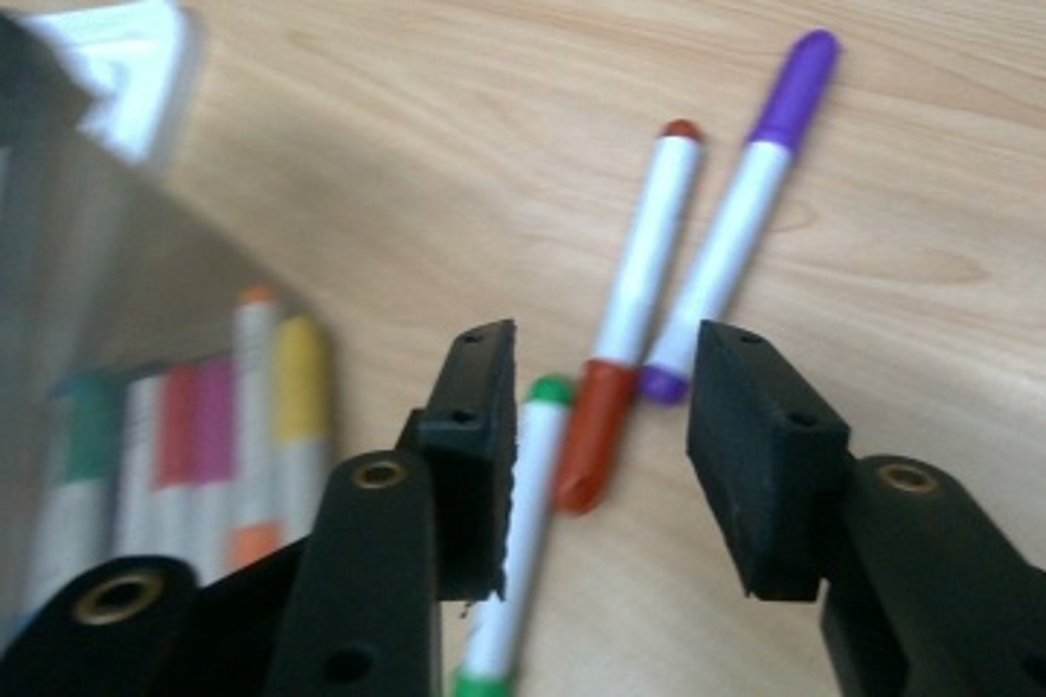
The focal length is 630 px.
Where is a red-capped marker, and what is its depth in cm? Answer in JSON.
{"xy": [608, 381], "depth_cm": 19.2}
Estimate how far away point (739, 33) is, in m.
0.232
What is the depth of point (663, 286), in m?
0.212
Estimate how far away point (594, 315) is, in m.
0.217
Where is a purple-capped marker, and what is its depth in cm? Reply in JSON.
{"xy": [771, 143], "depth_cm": 19.9}
